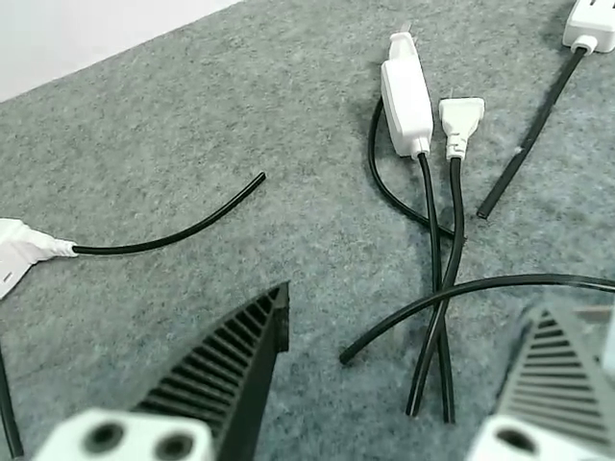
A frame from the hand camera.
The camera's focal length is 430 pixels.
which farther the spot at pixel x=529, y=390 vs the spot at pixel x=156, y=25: the spot at pixel x=156, y=25
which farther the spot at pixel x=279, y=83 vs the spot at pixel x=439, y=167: the spot at pixel x=279, y=83
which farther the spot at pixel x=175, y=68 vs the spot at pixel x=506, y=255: the spot at pixel x=175, y=68
